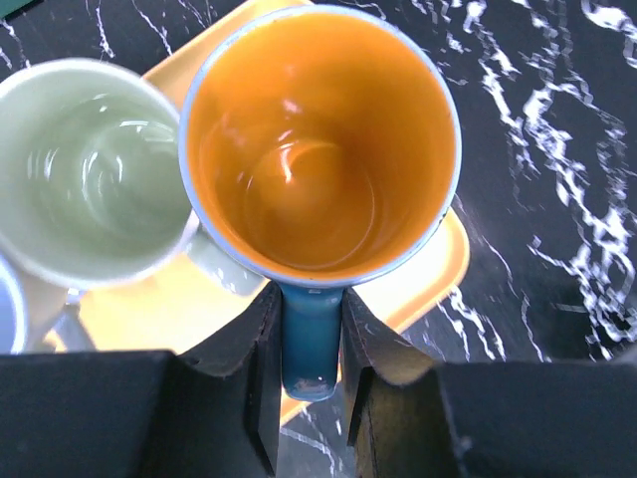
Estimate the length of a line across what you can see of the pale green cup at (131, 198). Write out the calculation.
Physical size ≈ 8.2 cm
Endpoints: (131, 72), (131, 281)
Size in pixels = 281 − 72 = 209 px
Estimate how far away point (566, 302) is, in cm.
29.9
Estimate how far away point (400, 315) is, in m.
0.27
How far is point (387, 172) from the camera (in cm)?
16.0
